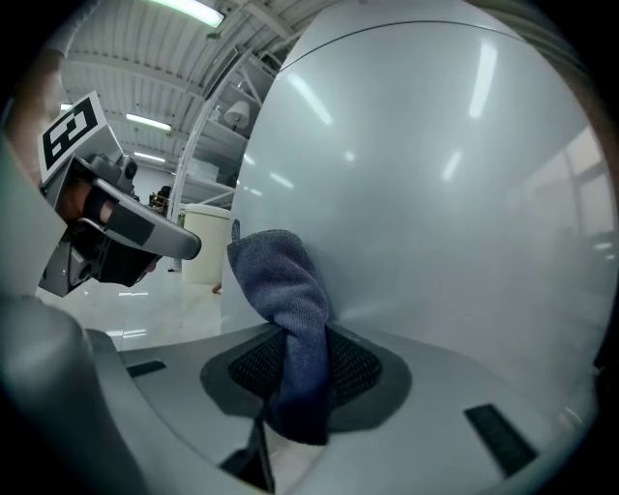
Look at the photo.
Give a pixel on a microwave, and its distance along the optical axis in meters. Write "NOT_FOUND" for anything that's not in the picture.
NOT_FOUND

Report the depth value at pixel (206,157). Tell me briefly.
Roughly 1.147 metres.

